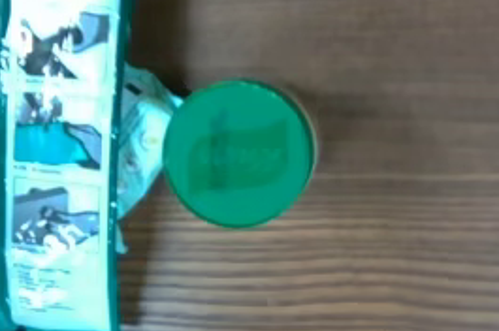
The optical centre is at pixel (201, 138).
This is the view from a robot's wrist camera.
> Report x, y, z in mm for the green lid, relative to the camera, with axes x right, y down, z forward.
(16, -2, 268)
